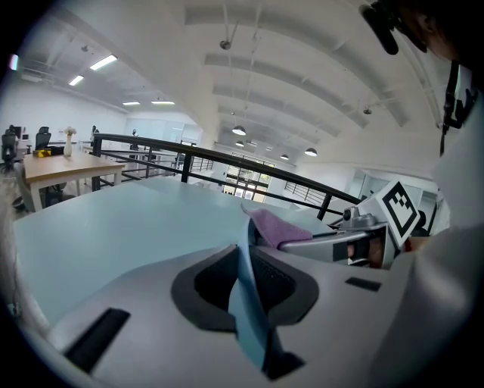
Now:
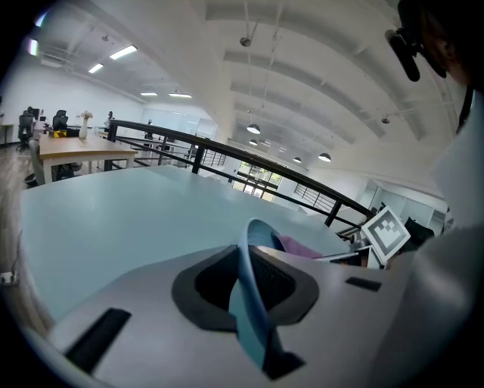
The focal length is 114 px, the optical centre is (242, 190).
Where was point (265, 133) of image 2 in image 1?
[250, 134]
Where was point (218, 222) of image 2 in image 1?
[212, 230]
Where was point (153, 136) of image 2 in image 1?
[139, 146]
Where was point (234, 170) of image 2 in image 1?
[223, 173]
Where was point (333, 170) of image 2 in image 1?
[321, 163]
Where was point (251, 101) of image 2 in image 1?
[234, 104]
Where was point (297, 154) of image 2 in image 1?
[284, 152]
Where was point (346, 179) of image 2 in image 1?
[334, 171]
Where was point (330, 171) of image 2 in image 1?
[318, 165]
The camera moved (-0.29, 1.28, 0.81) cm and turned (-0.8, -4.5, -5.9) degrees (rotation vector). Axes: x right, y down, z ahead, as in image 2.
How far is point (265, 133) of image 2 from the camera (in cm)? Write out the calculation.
Match in image 1: (250, 134)
Lens distortion: small
Corrected for the turn = (250, 134) rotated by (0.8, 4.5, 5.9) degrees = (265, 133)
Parallax in x = 265 - 265 = 0 px, too small to triangulate
Estimated depth: about 586.7 cm
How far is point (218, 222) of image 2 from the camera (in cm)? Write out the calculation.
Match in image 1: (212, 230)
Lens distortion: small
Corrected for the turn = (212, 230) rotated by (0.8, 4.5, 5.9) degrees = (218, 225)
Parallax in y = 225 - 222 = 3 px, too small to triangulate
Estimated depth: about 33.3 cm
